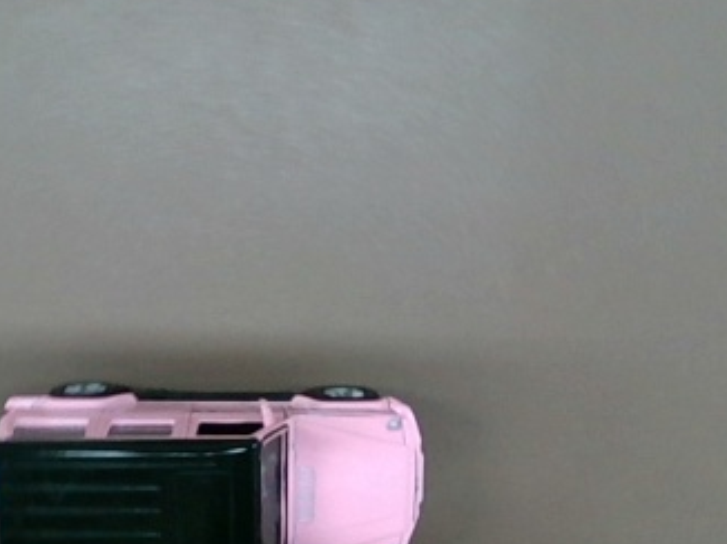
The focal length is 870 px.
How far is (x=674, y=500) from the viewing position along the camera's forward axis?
29.0cm

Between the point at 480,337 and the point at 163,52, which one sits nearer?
the point at 163,52

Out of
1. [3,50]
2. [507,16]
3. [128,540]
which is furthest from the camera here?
[507,16]

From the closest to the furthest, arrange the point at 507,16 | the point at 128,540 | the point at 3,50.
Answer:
the point at 128,540 < the point at 3,50 < the point at 507,16

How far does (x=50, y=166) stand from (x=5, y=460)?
0.090 m

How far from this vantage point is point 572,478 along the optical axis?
0.932 ft

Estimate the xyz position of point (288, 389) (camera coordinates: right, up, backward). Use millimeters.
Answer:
(-24, -37, -268)

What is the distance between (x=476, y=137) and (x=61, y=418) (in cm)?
14.8

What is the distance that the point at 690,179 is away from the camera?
282 millimetres

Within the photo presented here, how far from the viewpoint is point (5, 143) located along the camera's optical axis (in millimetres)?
249

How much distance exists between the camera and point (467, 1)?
0.267 meters

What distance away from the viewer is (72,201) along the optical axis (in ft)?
0.830

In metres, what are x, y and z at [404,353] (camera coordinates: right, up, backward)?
(0.012, -0.026, -0.272)

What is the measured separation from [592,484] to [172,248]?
0.154 m

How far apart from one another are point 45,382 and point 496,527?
151 millimetres

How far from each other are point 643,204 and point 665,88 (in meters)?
0.035

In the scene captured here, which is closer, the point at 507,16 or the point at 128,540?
the point at 128,540

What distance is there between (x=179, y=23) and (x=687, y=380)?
7.63 inches

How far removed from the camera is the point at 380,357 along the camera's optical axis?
0.271 meters

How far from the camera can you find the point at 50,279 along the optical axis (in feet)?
0.831

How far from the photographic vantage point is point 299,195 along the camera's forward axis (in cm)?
26.3

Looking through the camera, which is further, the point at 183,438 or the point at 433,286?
the point at 433,286

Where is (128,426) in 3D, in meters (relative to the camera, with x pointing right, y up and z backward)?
(-0.064, -0.042, -0.226)
